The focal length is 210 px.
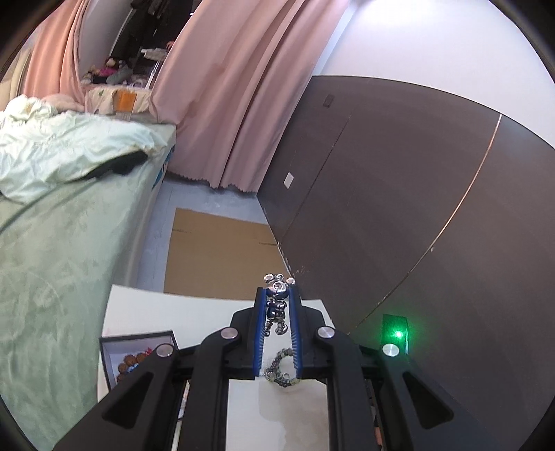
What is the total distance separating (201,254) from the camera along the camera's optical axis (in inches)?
42.67

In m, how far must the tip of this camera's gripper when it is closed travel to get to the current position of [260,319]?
0.042

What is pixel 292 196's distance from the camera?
1380 millimetres

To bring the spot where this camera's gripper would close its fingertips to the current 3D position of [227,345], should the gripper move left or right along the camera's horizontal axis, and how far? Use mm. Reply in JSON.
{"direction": "left", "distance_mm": 19}

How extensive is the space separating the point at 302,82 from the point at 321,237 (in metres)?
1.230

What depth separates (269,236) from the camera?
58.73 inches

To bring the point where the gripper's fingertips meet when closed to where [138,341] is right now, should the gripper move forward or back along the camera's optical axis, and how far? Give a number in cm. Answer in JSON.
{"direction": "forward", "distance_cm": 7.9}

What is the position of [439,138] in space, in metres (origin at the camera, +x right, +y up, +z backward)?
(0.583, 0.356, -0.541)

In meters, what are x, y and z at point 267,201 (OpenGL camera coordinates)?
(-0.084, 0.289, -1.708)

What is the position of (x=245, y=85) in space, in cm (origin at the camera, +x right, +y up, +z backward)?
(-22.5, 106.8, -121.0)

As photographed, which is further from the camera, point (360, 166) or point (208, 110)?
point (208, 110)

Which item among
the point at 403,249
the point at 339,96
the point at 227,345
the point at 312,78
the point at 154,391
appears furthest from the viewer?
the point at 312,78

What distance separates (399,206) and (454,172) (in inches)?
10.02

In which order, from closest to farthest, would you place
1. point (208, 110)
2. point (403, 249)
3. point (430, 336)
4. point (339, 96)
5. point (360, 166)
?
point (430, 336) → point (403, 249) → point (360, 166) → point (339, 96) → point (208, 110)

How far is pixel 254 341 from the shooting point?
7.6cm

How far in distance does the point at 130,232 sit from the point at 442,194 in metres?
0.946

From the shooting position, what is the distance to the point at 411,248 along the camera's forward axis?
0.630 metres

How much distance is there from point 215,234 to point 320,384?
1098mm

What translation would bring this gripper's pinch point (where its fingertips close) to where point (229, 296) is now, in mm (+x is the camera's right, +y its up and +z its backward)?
(-224, -239, -819)

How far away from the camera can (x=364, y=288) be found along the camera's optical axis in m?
0.785

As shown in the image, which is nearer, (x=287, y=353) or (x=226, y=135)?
(x=287, y=353)

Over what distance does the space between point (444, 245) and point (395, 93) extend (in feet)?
2.349

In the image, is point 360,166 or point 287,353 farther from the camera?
point 360,166

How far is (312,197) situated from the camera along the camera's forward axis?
1.193 m

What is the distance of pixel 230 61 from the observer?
1.071m

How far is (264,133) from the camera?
1492mm

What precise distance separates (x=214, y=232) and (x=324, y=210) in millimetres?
666
